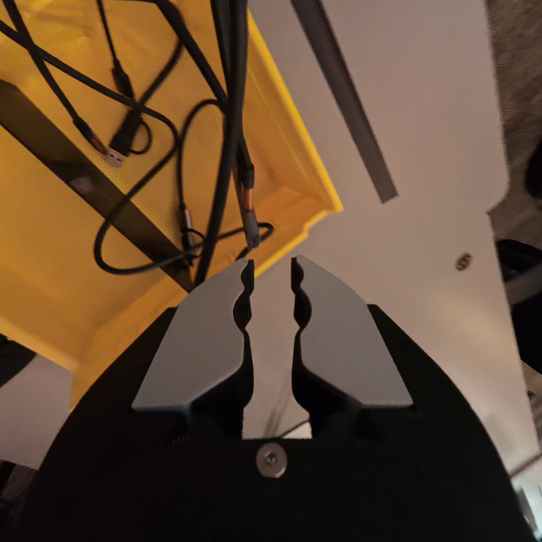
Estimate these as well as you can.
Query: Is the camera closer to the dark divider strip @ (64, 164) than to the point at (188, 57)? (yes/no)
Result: Yes.
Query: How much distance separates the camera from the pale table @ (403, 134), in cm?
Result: 30.5 cm.
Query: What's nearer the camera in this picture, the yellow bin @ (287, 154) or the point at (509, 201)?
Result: The yellow bin @ (287, 154).
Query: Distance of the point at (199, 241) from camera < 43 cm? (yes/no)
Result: Yes.
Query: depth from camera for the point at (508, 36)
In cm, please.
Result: 100.1 cm.
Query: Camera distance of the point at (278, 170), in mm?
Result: 271 mm.
